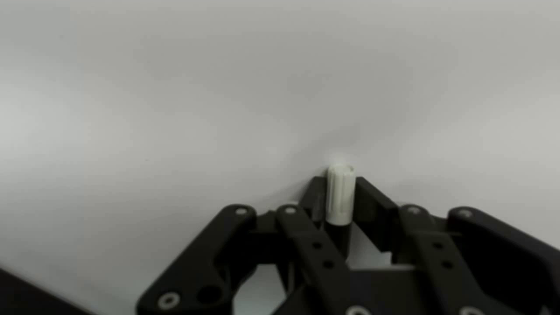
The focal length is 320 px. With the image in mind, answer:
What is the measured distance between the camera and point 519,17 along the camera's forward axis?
0.145 metres

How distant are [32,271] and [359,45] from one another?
205 mm

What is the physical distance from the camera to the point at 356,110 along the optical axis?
0.507 feet

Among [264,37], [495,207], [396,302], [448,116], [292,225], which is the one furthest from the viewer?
[495,207]

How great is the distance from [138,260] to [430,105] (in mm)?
174

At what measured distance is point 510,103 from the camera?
160 millimetres

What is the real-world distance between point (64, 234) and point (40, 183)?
0.030m

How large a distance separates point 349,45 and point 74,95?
0.403ft

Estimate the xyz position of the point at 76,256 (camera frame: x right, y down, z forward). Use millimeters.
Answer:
(-110, 52, 172)

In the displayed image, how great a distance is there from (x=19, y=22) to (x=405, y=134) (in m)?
0.176

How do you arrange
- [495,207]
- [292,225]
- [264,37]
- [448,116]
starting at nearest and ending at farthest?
[292,225], [264,37], [448,116], [495,207]

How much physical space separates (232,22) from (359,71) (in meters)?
0.060

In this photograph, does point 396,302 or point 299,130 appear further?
point 299,130

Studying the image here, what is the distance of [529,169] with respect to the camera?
0.176 m

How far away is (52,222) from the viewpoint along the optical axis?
0.163 m

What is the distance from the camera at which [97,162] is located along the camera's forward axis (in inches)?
6.03

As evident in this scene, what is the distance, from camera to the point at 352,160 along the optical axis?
0.540 ft

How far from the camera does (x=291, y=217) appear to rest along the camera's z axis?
0.392ft

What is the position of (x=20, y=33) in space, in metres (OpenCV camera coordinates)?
(-0.105, -0.051, 0.130)

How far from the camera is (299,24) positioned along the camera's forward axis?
13.7cm

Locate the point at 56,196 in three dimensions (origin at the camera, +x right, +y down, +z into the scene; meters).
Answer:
(-0.110, 0.018, 0.158)

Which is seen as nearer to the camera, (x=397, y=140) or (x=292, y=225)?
(x=292, y=225)

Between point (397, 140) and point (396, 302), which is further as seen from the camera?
point (397, 140)
